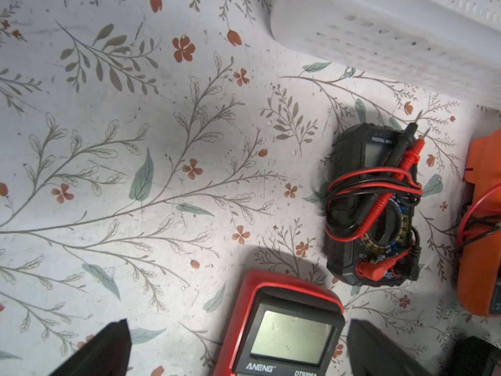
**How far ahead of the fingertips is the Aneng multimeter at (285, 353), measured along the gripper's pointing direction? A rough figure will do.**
about 2 in

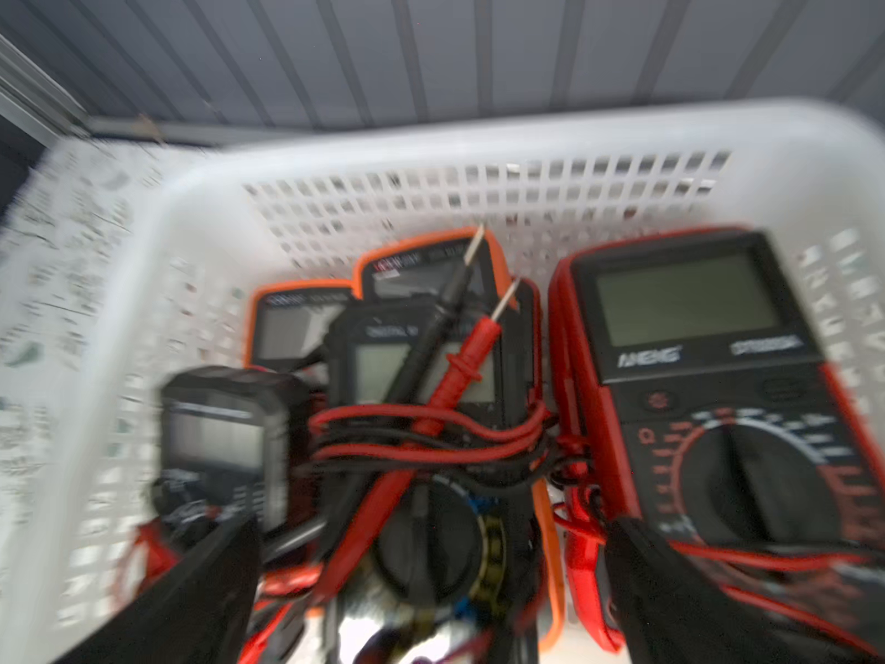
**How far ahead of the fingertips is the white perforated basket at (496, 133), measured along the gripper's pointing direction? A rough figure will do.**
about 6 in

